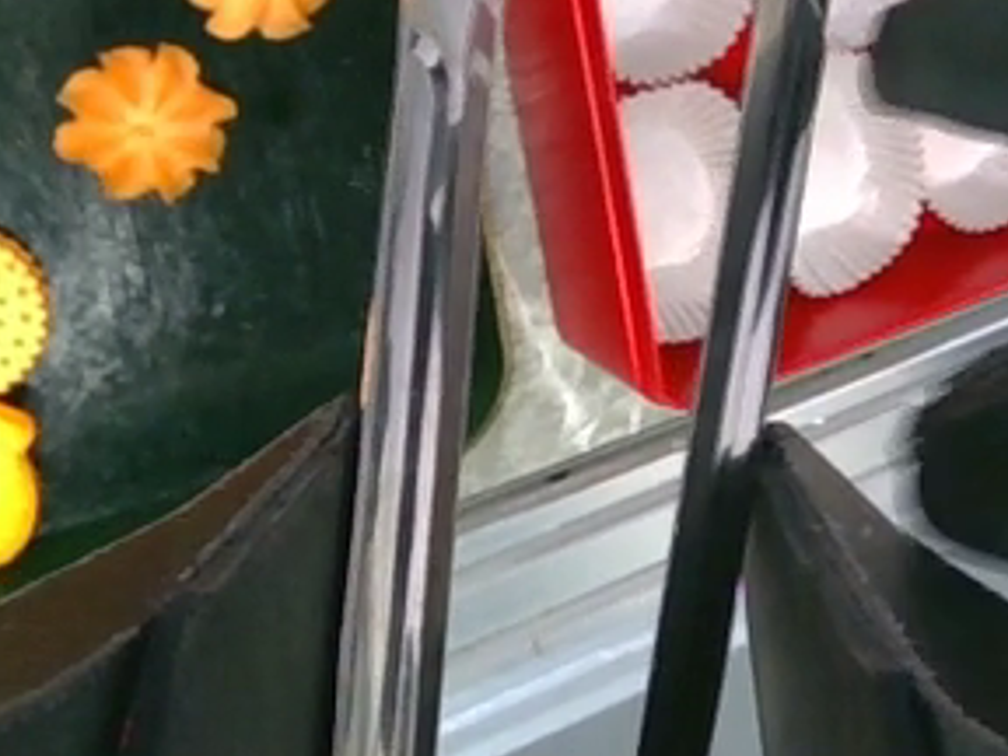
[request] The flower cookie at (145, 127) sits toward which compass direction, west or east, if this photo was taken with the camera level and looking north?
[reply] West
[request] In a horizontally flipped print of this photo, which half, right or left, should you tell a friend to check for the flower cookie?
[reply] Right
